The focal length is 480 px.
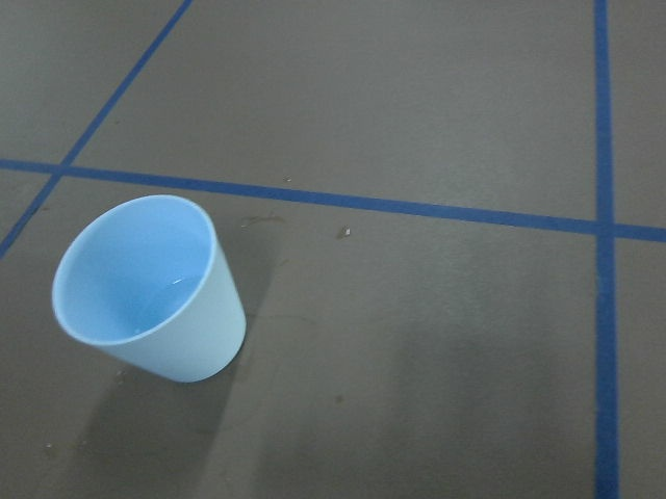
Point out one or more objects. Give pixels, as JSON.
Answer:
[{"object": "little water", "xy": [158, 305]}]

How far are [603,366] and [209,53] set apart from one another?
0.402 m

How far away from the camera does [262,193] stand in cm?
33.9

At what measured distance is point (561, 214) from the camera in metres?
0.293

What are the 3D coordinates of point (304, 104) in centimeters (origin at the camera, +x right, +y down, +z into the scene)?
(-2.3, -11.5, 38.5)

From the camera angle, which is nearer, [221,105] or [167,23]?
[221,105]

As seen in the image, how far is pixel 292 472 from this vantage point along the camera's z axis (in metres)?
0.236

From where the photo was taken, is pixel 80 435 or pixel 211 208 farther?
pixel 211 208

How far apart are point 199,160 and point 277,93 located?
0.290 ft

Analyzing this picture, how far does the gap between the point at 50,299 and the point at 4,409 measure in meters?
0.071

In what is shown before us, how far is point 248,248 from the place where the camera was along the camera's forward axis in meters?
0.314

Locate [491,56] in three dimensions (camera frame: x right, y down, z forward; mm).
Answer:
(126, -152, 382)

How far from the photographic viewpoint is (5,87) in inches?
18.40

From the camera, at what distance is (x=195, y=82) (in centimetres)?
42.2

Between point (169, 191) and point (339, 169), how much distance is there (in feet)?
0.417

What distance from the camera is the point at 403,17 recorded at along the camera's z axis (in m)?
0.429

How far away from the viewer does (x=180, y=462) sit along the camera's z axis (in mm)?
247

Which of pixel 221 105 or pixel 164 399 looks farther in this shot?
pixel 221 105
